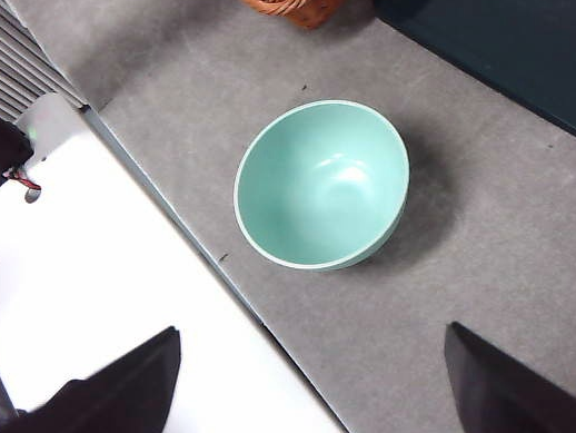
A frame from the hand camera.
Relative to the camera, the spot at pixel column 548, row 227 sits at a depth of 31.5 cm.
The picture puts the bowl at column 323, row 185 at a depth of 37.9 cm.
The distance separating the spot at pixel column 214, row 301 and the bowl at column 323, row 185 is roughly 12.2 cm.
